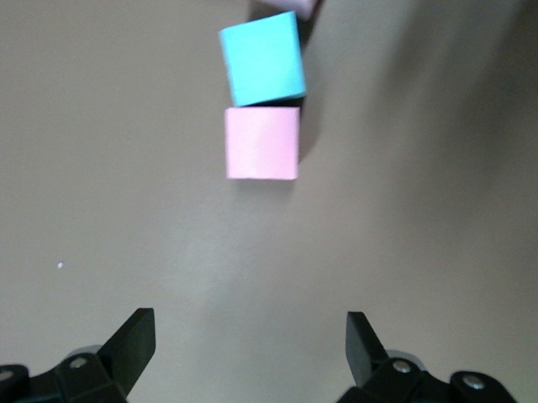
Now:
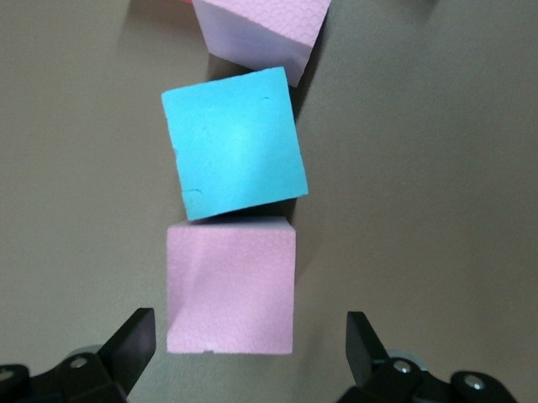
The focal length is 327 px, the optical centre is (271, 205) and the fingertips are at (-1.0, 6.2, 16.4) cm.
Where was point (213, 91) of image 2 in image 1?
[250, 28]
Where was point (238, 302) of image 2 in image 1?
[265, 149]
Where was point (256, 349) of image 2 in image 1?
[277, 175]
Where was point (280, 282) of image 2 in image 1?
[288, 138]
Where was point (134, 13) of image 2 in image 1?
out of view
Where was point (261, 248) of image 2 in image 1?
[277, 119]
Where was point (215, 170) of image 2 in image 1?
[251, 77]
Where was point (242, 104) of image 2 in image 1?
[267, 36]
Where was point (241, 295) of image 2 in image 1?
[268, 145]
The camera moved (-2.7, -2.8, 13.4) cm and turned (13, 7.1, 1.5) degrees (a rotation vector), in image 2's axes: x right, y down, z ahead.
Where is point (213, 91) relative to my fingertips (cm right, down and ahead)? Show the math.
Same point in image 1: (250, 28)
Lens distortion: small, but the shift is too small to rely on once the turn is undone
Depth ≈ 15.1 cm
Right of the camera = (x - centre x) * depth / focal length = (213 - 271) * 15.1 / 327 = -2.7 cm
Down from the camera = (y - centre y) * depth / focal length = (91 - 205) * 15.1 / 327 = -5.3 cm
Offset = (right, down, depth) - fingertips = (-2.7, -5.3, 15.1) - (-1.0, 6.2, 16.4) = (-1.7, -11.5, -1.3) cm
Would the fingertips close on that exact spot? no
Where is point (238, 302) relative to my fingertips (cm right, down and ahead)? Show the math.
Same point in image 1: (265, 149)
Lens distortion: small
With the camera's turn undone = (265, 149) rotated by (-13, -7.1, -1.5) degrees = (224, 224)
Shift in y = 224 - 302 = -78 px
Pixels from centre = 224 - 205 = 19 px
Depth = (focal length * move down - pixels from centre * move ahead) / shift = (327 * (-2.8) - 19 * 13.4) / (-78) = (-915.6 - 254.6) / (-78) = -1170.2 / (-78) = 15.0 cm
Right of the camera = (x - centre x) * depth / focal length = (238 - 271) * 15.0 / 327 = -1.5 cm
Down from the camera = (y - centre y) * depth / focal length = (302 - 205) * 15.0 / 327 = 4.4 cm
Offset = (right, down, depth) - fingertips = (-1.5, 4.4, 15.0) - (-1.0, 6.2, 16.4) = (-0.5, -1.8, -1.4) cm
Would the fingertips close on that exact spot? no
